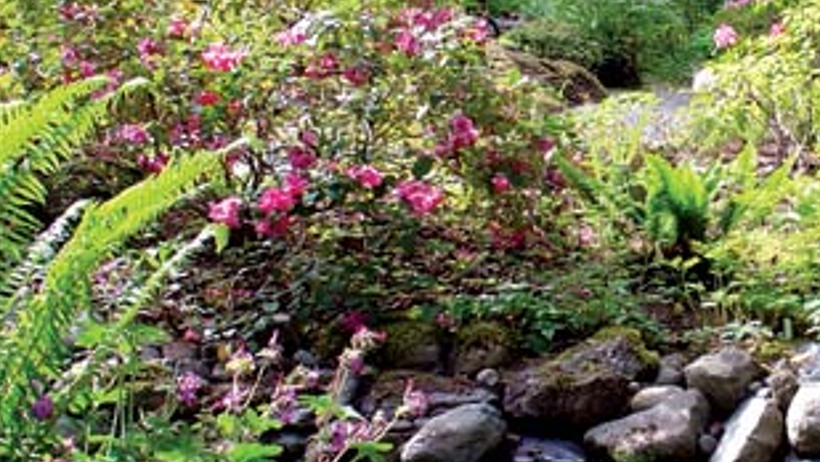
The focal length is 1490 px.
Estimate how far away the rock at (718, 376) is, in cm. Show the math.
Edge pixels: (748, 350), (702, 397)
Real size ≈ 24.8 cm
Size in pixels = √((748 - 702)² + (397 - 350)²) = 66 px
Distance from the camera = focal length · real size / size in pixels = 1490 · 24.8 / 66 = 559.9 cm
